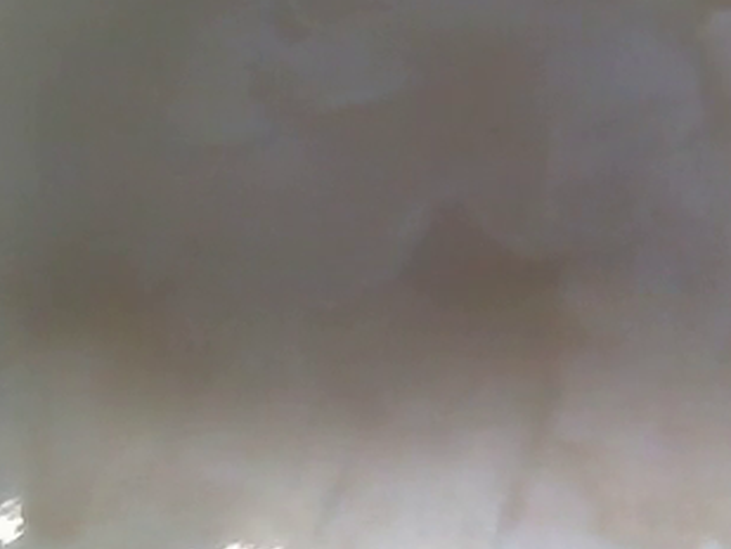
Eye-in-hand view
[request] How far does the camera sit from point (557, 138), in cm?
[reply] I'd estimate 12.5 cm.
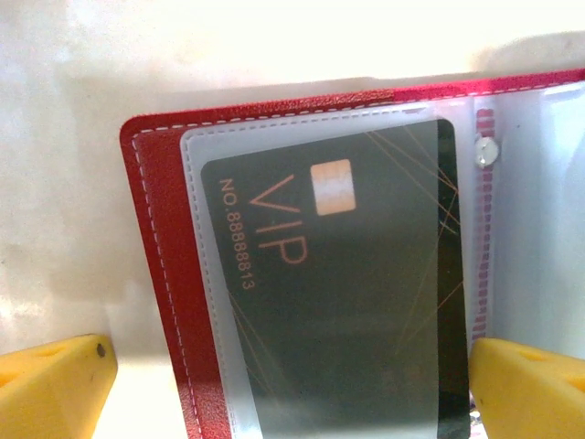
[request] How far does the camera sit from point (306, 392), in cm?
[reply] I'd estimate 8.7 cm.
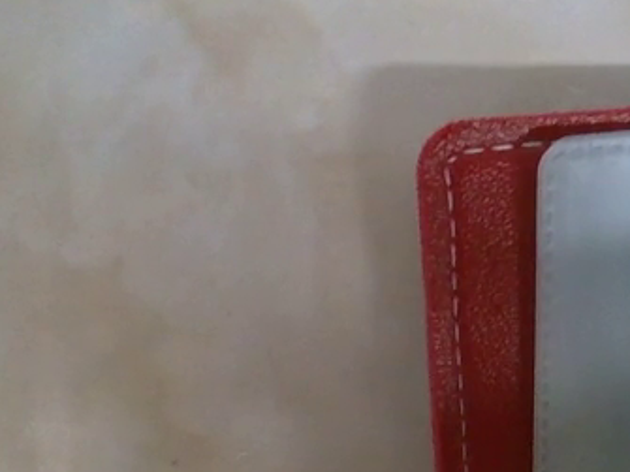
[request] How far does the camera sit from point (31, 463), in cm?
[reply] I'd estimate 10.7 cm.
